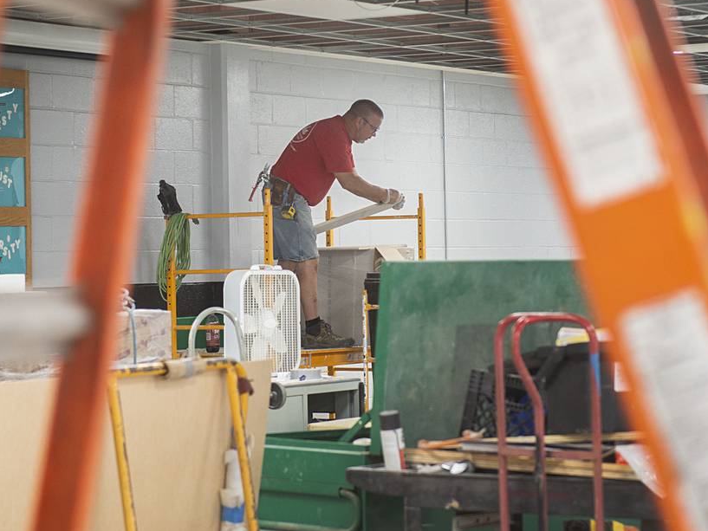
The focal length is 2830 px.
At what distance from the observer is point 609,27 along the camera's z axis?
158 centimetres

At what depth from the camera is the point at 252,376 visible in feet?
27.5

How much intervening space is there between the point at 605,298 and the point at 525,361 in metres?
5.87

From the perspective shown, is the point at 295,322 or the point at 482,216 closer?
the point at 295,322

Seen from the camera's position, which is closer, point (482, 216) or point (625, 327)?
point (625, 327)

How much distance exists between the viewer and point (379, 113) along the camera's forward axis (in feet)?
66.0

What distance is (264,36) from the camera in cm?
2260

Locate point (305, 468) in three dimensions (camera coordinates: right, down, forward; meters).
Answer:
(-0.14, 0.58, 8.17)

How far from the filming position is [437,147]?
86.6ft

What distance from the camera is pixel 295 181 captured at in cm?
1988

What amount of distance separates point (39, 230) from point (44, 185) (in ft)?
1.13

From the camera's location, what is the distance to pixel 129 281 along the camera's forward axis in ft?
68.8

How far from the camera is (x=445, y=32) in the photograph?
22.7 m

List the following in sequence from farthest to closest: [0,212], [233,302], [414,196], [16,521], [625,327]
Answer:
[414,196]
[0,212]
[233,302]
[16,521]
[625,327]

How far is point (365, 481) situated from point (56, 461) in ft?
16.3

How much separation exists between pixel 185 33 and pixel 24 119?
2.48 meters

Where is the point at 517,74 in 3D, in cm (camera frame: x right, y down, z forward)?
(10, -11, 169)

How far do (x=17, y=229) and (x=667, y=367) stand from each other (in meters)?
18.2

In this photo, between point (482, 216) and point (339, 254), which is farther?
point (482, 216)

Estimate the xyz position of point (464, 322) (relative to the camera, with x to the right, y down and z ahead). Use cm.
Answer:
(31, 16, 799)

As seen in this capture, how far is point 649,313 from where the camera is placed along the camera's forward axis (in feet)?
5.09

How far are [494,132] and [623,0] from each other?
26197 mm

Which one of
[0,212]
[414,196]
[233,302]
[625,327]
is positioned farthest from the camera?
[414,196]
